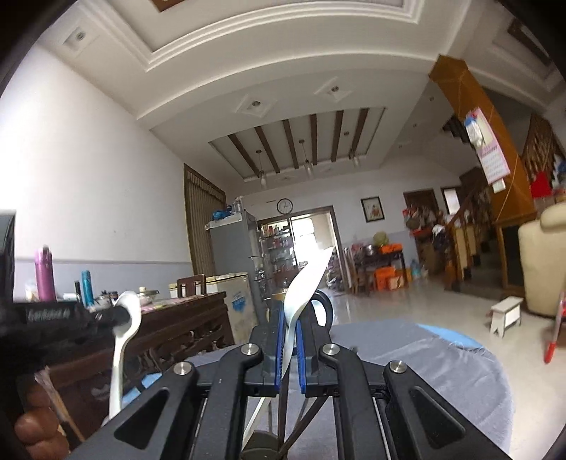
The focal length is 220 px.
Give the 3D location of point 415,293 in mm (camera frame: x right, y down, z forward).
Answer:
(2133, 731, 3096)

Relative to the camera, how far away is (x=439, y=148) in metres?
3.949

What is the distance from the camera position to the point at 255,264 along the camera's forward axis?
3.308 m

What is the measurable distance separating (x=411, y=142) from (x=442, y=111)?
1241 millimetres

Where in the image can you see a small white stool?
[506, 315]

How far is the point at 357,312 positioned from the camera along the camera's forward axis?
295.8cm

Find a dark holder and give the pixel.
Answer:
[262, 442]

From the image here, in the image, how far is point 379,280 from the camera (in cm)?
406.0

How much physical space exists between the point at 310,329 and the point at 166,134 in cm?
291.4

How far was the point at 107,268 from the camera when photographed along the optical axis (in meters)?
1.268

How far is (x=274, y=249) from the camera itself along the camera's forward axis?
16.289 ft

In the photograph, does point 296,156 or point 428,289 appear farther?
point 296,156

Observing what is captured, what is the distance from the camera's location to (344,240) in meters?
4.775

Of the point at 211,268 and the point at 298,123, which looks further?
the point at 211,268

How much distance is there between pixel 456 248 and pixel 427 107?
8.072ft

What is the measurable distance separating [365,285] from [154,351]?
4.259 m

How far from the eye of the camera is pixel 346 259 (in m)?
4.726

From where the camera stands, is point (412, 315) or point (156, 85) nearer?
point (156, 85)

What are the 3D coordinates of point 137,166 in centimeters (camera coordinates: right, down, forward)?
(-155.2, -85.9, 175.4)
